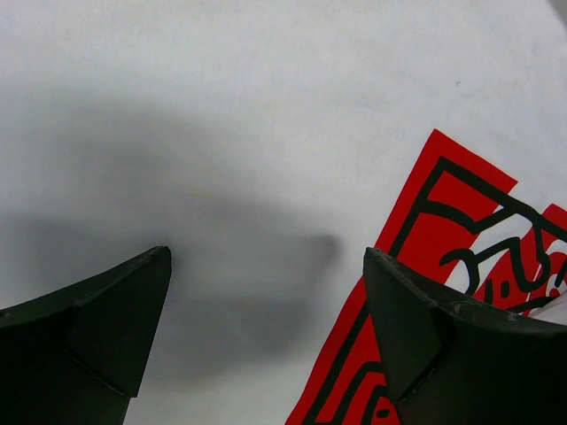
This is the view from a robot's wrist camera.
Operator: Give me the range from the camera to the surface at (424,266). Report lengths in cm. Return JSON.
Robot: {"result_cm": 19}
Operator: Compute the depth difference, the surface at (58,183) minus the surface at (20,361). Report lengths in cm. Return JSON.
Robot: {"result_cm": 7}
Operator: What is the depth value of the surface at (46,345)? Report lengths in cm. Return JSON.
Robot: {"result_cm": 7}
